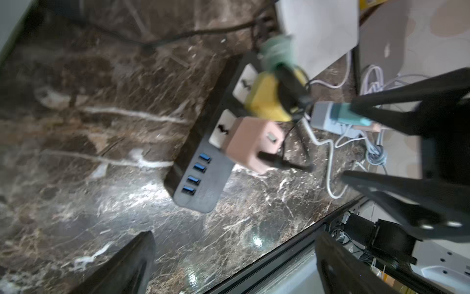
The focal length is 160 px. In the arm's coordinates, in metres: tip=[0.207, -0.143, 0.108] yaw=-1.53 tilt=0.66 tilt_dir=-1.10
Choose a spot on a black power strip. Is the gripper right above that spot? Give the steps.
Black power strip: at (198, 176)
Going straight down, the gripper lands at: (189, 192)
Gap right in the picture ~ 0.010 m
Gap up in the picture ~ 0.013 m
Picture right, in the arm's axes = (cos(yaw), sin(yaw)) = (cos(-1.53), sin(-1.53)) = (0.041, -0.999)
Picture up, in the arm's axes = (-sin(yaw), cos(yaw)) = (0.999, 0.041)
Move = gap right * picture right + gap up * picture up = 0.010 * (0.041, -0.999) + 0.013 * (0.999, 0.041) = (0.013, -0.009) m
Target = tip + move = (0.207, -0.143) + (0.013, -0.009) = (0.220, -0.152) m
Length of the move = sqrt(0.013**2 + (-0.009)**2) = 0.016 m
Lined up (within 0.02 m)? 0.016 < 0.02, so yes
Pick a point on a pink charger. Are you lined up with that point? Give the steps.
Pink charger: at (255, 135)
Going straight down, the gripper lands at: (189, 192)
Gap right in the picture ~ 0.042 m
Gap up in the picture ~ 0.049 m
Picture right, in the arm's axes = (cos(yaw), sin(yaw)) = (cos(-1.53), sin(-1.53)) = (0.041, -0.999)
Picture up, in the arm's axes = (-sin(yaw), cos(yaw)) = (0.999, 0.041)
Move = gap right * picture right + gap up * picture up = 0.042 * (0.041, -0.999) + 0.049 * (0.999, 0.041) = (0.051, -0.040) m
Target = tip + move = (0.207, -0.143) + (0.051, -0.040) = (0.258, -0.183) m
Length of the move = sqrt(0.051**2 + (-0.040)**2) = 0.065 m
Lined up (within 0.02 m)? 0.065 >= 0.02, so no
